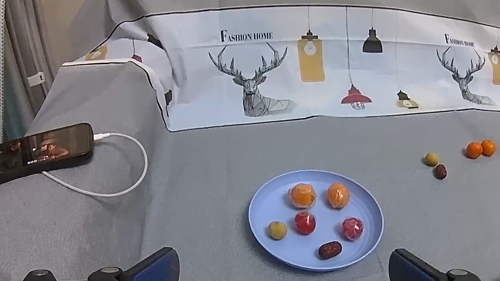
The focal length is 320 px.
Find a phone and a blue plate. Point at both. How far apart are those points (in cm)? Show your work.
Phone: pixel (67, 147), depth ≈ 32.8 cm
Blue plate: pixel (270, 203), depth ≈ 49.7 cm
Offset in the image plane ≈ 25.4 cm
Depth offset = 49.7 - 32.8 = 16.9 cm
Total distance = sqrt(offset in the image plane^2 + depth offset^2) = sqrt(25.4^2 + 16.9^2) = 30.5 cm
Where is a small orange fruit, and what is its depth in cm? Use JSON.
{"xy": [473, 150], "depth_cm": 61.4}
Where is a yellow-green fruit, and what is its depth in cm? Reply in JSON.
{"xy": [277, 229], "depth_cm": 44.5}
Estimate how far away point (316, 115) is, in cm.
72.1
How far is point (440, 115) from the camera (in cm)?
74.5
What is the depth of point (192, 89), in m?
0.714
